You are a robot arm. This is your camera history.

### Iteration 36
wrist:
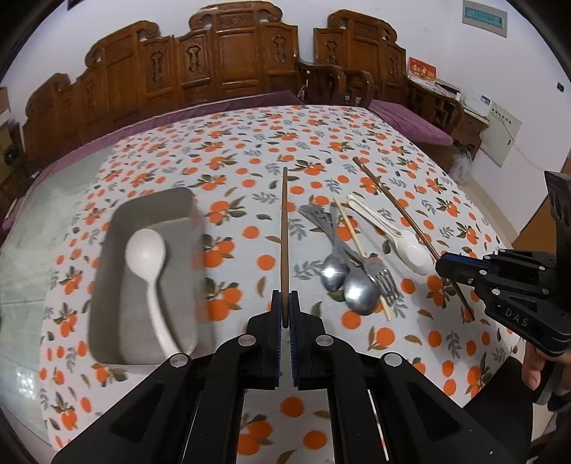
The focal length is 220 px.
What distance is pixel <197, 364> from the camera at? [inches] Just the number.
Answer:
2.7
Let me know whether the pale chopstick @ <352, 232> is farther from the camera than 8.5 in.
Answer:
Yes.
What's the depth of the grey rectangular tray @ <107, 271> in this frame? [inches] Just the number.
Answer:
7.5

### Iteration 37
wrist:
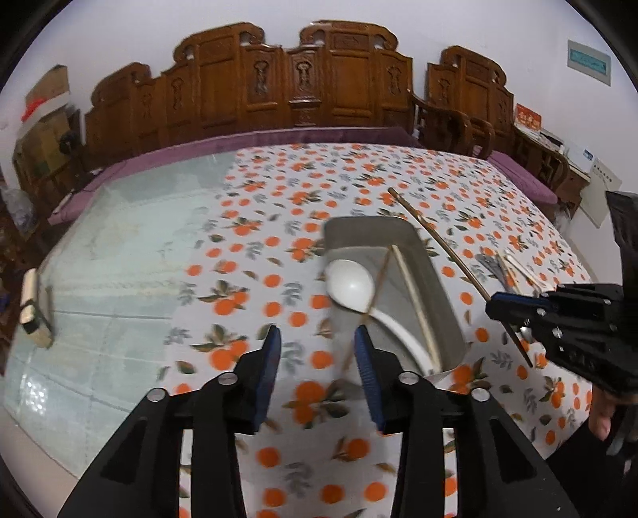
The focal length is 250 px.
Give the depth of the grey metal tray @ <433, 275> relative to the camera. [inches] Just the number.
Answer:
9.9
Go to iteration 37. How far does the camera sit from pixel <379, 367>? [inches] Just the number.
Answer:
3.6
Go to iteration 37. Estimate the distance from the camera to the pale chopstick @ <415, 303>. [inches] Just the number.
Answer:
11.0
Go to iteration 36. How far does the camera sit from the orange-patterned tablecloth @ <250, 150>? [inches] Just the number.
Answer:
16.0
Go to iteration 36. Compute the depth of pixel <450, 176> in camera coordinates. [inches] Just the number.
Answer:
49.3
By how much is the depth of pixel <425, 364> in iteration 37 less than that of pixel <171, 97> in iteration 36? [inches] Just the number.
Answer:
27.3
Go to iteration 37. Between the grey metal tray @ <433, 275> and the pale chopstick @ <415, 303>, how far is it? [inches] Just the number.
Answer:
1.8
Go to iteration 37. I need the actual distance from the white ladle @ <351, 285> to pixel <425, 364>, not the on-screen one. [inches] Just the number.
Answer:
4.7
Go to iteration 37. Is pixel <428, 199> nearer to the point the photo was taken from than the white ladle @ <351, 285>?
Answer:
No.
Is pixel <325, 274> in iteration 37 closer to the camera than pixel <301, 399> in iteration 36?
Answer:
No.
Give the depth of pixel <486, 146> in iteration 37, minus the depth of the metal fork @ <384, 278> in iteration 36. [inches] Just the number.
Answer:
18.8
